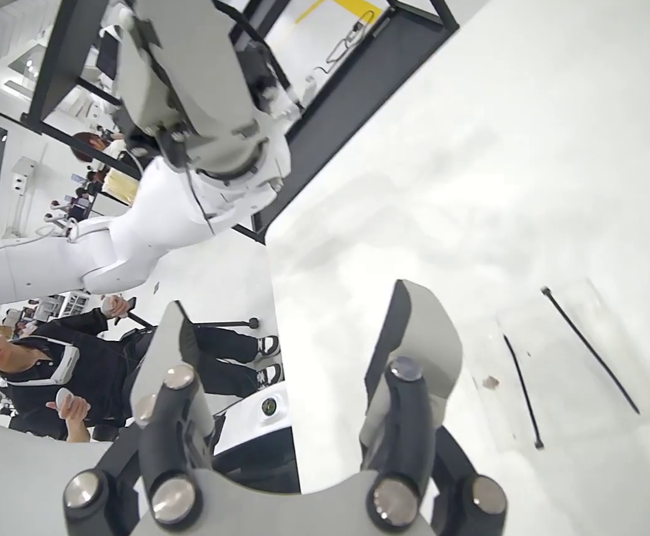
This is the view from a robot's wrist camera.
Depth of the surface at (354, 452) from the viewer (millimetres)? 306 millimetres
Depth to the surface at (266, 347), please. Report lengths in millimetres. 1113 millimetres
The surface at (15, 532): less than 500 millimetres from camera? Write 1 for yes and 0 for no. 1
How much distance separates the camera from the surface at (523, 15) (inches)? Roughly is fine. 14 inches
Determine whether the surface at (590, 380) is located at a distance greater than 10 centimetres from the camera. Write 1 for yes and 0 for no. 1
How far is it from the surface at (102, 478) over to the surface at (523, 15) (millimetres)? 527 millimetres
